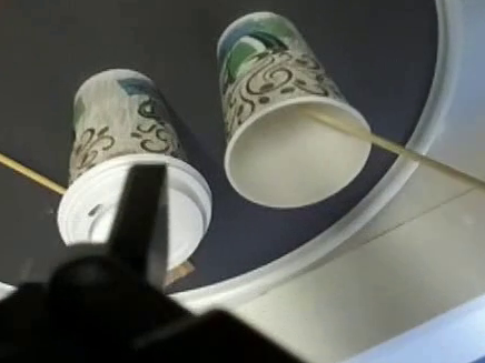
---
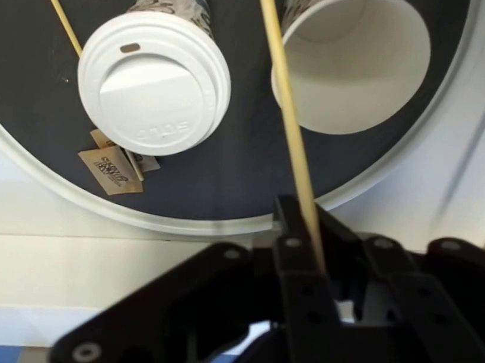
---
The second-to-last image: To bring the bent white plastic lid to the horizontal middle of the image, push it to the right.
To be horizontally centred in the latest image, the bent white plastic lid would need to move right.
